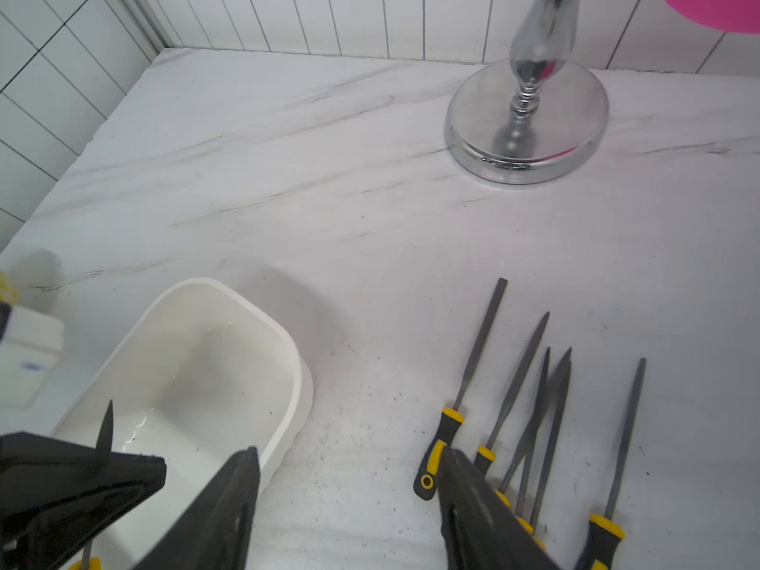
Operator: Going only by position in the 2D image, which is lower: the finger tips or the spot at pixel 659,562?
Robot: the spot at pixel 659,562
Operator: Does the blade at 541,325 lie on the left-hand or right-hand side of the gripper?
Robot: right
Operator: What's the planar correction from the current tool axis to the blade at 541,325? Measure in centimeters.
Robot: right: 16.0 centimeters, down: 6.0 centimeters
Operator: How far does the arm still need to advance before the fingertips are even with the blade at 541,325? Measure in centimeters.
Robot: about 16.4 centimeters
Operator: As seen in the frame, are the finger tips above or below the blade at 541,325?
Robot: below
